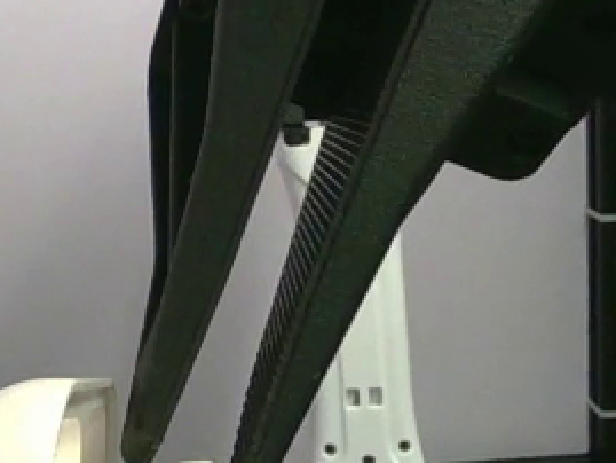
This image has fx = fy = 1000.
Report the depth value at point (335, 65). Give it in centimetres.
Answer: It's about 12.8 centimetres away.
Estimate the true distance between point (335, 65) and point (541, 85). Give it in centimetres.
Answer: It's about 5.1 centimetres.
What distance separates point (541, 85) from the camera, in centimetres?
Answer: I'd say 16.6 centimetres.
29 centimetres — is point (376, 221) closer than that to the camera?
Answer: Yep
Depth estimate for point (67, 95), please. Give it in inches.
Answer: That's 28.9 inches.
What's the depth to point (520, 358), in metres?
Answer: Maybe 0.843 metres.
